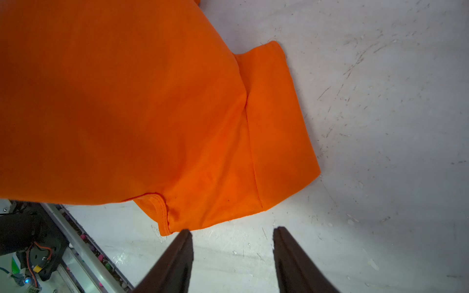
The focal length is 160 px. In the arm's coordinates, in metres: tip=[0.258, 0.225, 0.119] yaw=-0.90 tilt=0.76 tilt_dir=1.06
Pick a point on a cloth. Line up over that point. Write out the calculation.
Cloth: at (145, 117)
Spot straight below the gripper: (262, 212)
Error right in the image ≈ -0.077 m
Error up in the image ≈ 0.077 m
Image right, in the arm's axes = (cos(yaw), sin(yaw)) = (cos(-0.90), sin(-0.90)) = (0.622, -0.783)
Image up, in the arm's axes = (-sin(yaw), cos(yaw)) = (0.783, 0.622)
Move = error right × image right + error up × image up = -0.077 × (0.622, -0.783) + 0.077 × (0.783, 0.622) = (0.012, 0.108) m
Target = tip + move = (0.258, 0.225) + (0.012, 0.108) = (0.270, 0.333) m
Length of the move = √(0.012² + 0.108²) = 0.109 m
Already lined up (within 0.02 m)? 0.109 ≥ 0.02, so no
